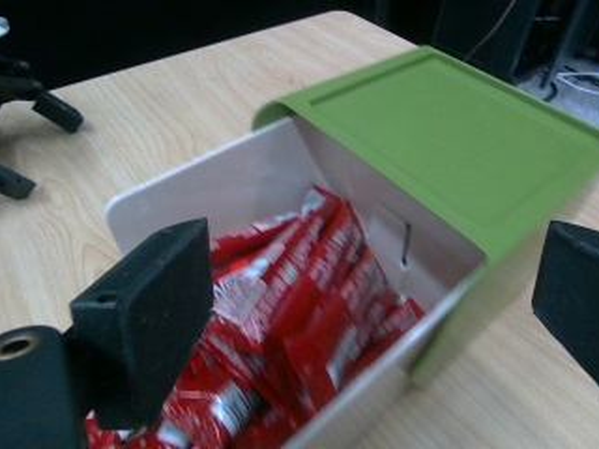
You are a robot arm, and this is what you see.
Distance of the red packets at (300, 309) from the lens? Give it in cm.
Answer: 16.2
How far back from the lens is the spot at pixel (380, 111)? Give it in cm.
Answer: 21.9
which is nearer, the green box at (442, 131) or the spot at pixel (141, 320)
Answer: spot at pixel (141, 320)
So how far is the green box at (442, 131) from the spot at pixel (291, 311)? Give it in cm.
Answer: 12.2
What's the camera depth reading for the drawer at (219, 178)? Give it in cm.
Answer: 22.3
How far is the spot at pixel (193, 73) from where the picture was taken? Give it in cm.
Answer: 50.1
